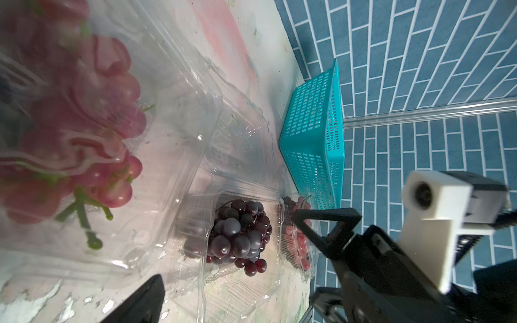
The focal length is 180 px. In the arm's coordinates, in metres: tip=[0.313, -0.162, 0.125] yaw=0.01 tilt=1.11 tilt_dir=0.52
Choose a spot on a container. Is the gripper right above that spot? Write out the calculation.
Container: at (180, 101)
Where the gripper would land: (134, 235)
Error right in the image: about 0.044 m
Error up in the image: about 0.118 m
Image right, in the arm's axes = (cos(yaw), sin(yaw)) = (cos(0.01), sin(0.01)) = (1.000, 0.010)
Image up, in the arm's axes = (-sin(yaw), cos(yaw)) = (-0.010, 1.000)
Move = error right * image right + error up * image up = 0.044 * (1.000, 0.010) + 0.118 * (-0.010, 1.000) = (0.043, 0.118) m
Target = tip + move = (0.313, -0.162) + (0.043, 0.118) = (0.356, -0.044) m
Length of the move = sqrt(0.043^2 + 0.118^2) = 0.126 m
Lined up (within 0.02 m)? 0.126 >= 0.02, so no
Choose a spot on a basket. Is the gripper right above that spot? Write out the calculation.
Basket: at (311, 143)
Where the gripper would land: (134, 235)
Error right in the image: about 0.274 m
Error up in the image: about 0.097 m
Image right, in the arm's axes = (cos(yaw), sin(yaw)) = (cos(0.01), sin(0.01)) = (1.000, 0.010)
Image up, in the arm's axes = (-sin(yaw), cos(yaw)) = (-0.010, 1.000)
Move = error right * image right + error up * image up = 0.274 * (1.000, 0.010) + 0.097 * (-0.010, 1.000) = (0.273, 0.100) m
Target = tip + move = (0.313, -0.162) + (0.273, 0.100) = (0.586, -0.062) m
Length of the move = sqrt(0.273^2 + 0.100^2) = 0.291 m
Lined up (within 0.02 m)? 0.291 >= 0.02, so no
